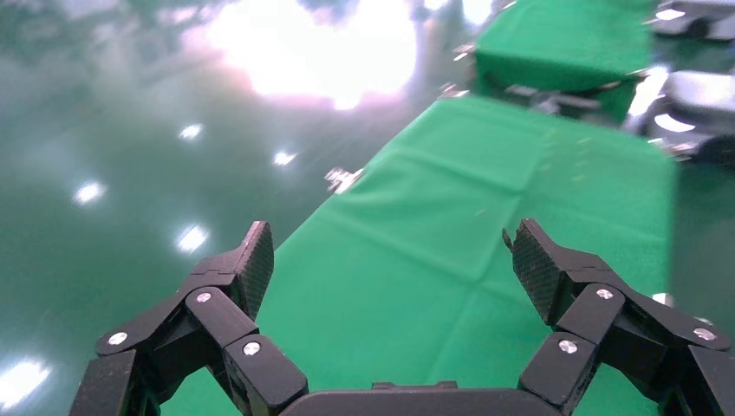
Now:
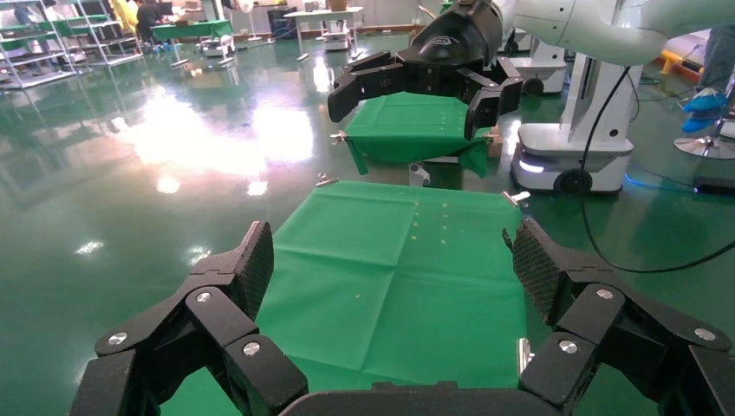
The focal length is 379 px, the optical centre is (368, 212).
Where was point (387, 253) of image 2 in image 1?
[514, 178]
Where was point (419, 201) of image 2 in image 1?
[555, 131]
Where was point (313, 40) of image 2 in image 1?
out of view
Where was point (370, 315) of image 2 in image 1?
[492, 234]
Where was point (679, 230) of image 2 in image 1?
out of view
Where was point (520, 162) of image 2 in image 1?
[657, 117]
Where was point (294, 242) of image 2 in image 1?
[417, 146]
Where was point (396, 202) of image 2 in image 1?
[527, 128]
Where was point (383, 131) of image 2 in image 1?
[517, 50]
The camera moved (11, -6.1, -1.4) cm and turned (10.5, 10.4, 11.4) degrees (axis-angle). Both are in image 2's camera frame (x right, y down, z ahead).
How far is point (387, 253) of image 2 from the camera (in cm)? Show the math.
In image 1: (514, 178)
Lens distortion: small
Without the rotation = (514, 178) rotated by (-10.5, -10.4, -11.4) degrees = (437, 227)
Parallax in x = 437 − 387 = 50 px
Pixels from centre = 437 − 368 = 69 px
Depth = (focal length × move right − pixels from centre × move ahead) / parallax = (379 × 11 − 69 × (-1.4)) / 50 = (4169 − (-96.6)) / 50 = 4265.6 / 50 = 85.3 cm
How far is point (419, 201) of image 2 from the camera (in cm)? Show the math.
In image 1: (555, 131)
Lens distortion: small
Without the rotation = (555, 131) rotated by (-10.5, -10.4, -11.4) degrees = (461, 179)
Parallax in x = 461 − 419 = 42 px
Pixels from centre = 461 − 368 = 93 px
Depth = (focal length × move right − pixels from centre × move ahead) / parallax = (379 × 11 − 93 × (-1.4)) / 42 = (4169 − (-130.2)) / 42 = 4299.2 / 42 = 102.4 cm
